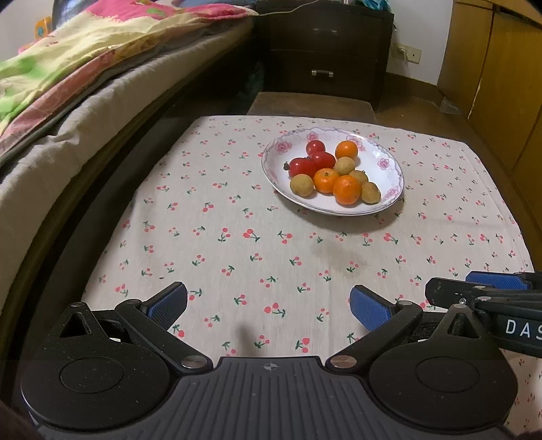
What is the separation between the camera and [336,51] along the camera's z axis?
830 millimetres

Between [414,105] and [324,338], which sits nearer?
[324,338]

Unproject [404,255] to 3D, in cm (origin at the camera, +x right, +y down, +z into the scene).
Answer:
(15.2, 2.9, 25.6)

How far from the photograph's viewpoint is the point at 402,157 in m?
0.371

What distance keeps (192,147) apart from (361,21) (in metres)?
0.891

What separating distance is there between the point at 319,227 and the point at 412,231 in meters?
0.118

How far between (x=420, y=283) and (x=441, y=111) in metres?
1.403

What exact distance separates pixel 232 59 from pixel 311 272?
0.716 metres

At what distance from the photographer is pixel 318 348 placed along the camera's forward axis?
20.1cm

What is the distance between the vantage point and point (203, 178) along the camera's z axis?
1.105ft

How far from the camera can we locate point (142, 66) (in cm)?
30.0

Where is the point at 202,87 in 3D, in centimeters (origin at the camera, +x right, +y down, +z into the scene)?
(-15.2, -31.6, 49.1)

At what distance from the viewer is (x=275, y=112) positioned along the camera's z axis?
489 millimetres

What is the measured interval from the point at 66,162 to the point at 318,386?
288mm

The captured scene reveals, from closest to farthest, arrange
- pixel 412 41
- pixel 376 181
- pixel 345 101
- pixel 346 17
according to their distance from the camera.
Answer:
1. pixel 376 181
2. pixel 345 101
3. pixel 346 17
4. pixel 412 41

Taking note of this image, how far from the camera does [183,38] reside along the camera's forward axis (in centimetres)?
40.5

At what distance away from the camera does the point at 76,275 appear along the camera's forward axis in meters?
0.219

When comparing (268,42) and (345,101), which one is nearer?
(345,101)

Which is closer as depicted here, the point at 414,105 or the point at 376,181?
the point at 376,181

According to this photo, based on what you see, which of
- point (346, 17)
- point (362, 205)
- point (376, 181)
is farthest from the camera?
point (346, 17)

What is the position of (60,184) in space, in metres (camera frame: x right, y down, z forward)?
(-0.220, -0.047, 0.195)

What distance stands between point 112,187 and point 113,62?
0.626 ft

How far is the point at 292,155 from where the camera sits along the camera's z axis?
1.153 feet
